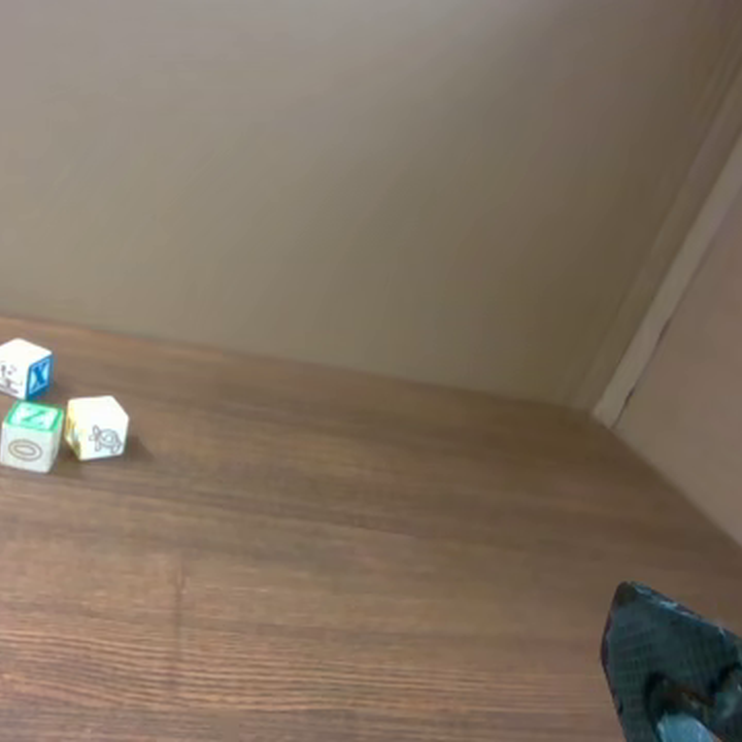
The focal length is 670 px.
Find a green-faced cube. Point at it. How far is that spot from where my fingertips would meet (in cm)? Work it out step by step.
Where the fingertips would meet: pixel (280, 614), depth ≈ 9.5 cm
Green-faced cube: pixel (34, 421), depth ≈ 40.3 cm
Forward = object depth − fingertip depth = 40.3 − 9.5 = 30.8 cm
Right of the fingertips ≈ -15.0 cm
Down from the fingertips ≈ -0.3 cm
Distance = √(forward² + right² + down²) = √(30.8² + (-15.0)² + (-0.3)²) = 34.3 cm
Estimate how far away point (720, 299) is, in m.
0.639
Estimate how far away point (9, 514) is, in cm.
37.0
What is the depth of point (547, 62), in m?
0.580
